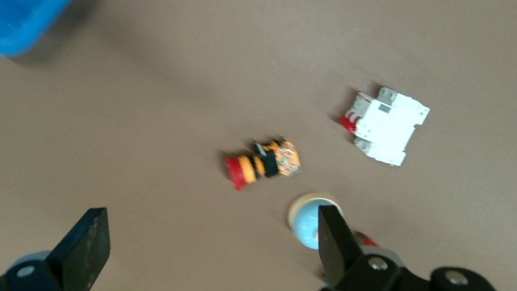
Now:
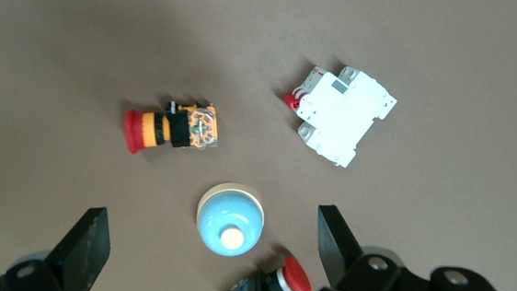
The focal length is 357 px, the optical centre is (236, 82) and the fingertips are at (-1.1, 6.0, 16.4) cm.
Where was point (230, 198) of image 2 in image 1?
[314, 206]
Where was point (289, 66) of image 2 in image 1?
[339, 96]
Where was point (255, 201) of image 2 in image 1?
[332, 203]
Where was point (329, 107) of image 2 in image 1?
[380, 124]
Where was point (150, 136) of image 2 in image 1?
[249, 175]
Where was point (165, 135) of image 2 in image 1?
[260, 172]
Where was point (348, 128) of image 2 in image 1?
[396, 137]
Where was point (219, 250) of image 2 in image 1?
[315, 246]
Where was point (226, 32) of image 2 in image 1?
[287, 82]
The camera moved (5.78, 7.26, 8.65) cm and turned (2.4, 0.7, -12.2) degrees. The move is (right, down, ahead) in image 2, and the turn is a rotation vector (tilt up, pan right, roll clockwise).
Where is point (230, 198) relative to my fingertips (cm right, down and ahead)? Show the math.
Match in image 1: (314, 206)
Lens distortion: small
With the camera's turn undone = (314, 206) rotated by (-2.4, -0.7, 12.2) degrees = (281, 236)
Shift in x = 281 - 230 = 51 px
Pixels from centre = 281 - 236 = 45 px
Depth = (focal length * move right - pixels from centre * move ahead) / shift = (357 * 5.78 - 45 * 8.65) / 51 = (2063.46 - 389.25) / 51 = 1674.21 / 51 = 32.8 cm
Right of the camera = (x - centre x) * depth / focal length = (230 - 236) * 32.8 / 357 = -0.6 cm
Down from the camera = (y - centre y) * depth / focal length = (198 - 82) * 32.8 / 357 = 10.7 cm
From the fingertips = (right, down, depth) - fingertips = (-0.6, 10.7, 32.8) - (-1.1, 6.0, 16.4) = (0.5, 4.7, 16.4) cm
Would closing now pinch that exact spot? no
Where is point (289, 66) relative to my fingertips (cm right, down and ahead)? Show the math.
Match in image 1: (339, 96)
Lens distortion: small
With the camera's turn undone = (339, 96) rotated by (-2.4, -0.7, 12.2) degrees = (328, 132)
Shift in y = 132 - 66 = 66 px
Pixels from centre = 132 - 82 = 50 px
Depth = (focal length * move down - pixels from centre * move ahead) / shift = (357 * 7.26 - 50 * 8.65) / 66 = (2591.82 - 432.5) / 66 = 2159.32 / 66 = 32.7 cm
Right of the camera = (x - centre x) * depth / focal length = (289 - 236) * 32.7 / 357 = 4.9 cm
Down from the camera = (y - centre y) * depth / focal length = (66 - 82) * 32.7 / 357 = -1.5 cm
From the fingertips = (right, down, depth) - fingertips = (4.9, -1.5, 32.7) - (-1.1, 6.0, 16.4) = (6.0, -7.5, 16.3) cm
Would closing now pinch that exact spot? no
